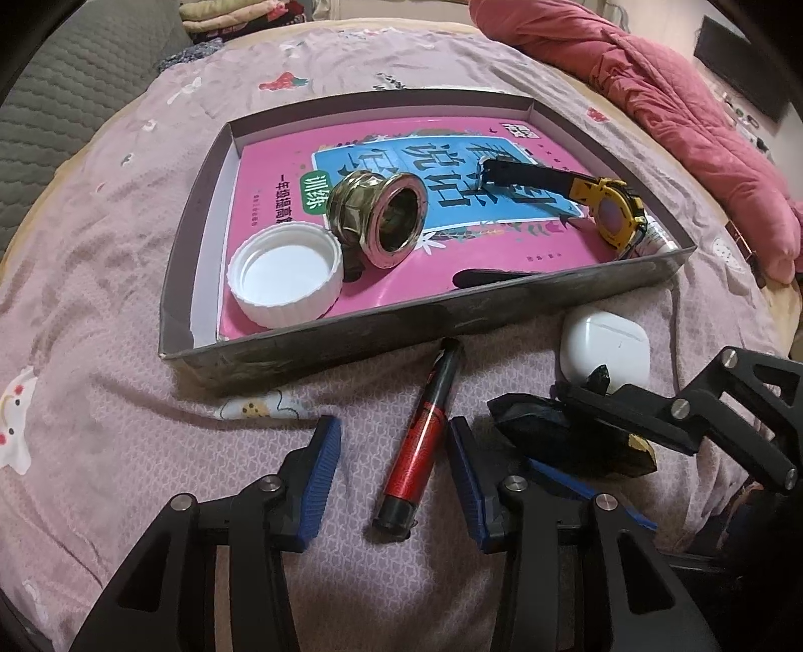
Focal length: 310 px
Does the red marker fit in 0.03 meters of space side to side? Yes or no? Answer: yes
